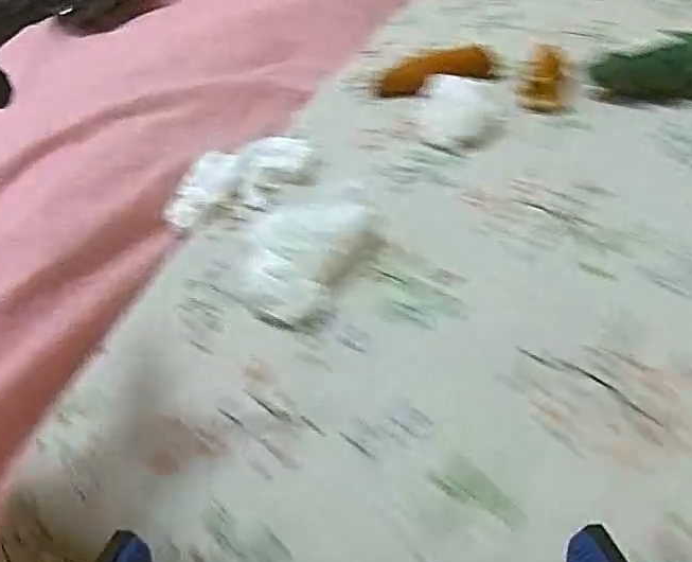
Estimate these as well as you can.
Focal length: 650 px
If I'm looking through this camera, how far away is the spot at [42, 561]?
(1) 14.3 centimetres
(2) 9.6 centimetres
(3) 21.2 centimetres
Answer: 3
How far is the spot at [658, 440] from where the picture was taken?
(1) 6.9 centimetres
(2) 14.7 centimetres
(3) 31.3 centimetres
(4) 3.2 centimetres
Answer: 2
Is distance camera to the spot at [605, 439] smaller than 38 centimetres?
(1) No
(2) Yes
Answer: 2
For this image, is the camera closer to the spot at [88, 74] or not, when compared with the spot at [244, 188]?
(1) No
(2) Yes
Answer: 1
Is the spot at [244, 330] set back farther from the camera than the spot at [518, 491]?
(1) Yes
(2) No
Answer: 1
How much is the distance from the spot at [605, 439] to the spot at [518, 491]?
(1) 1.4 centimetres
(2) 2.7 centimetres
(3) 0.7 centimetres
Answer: 2
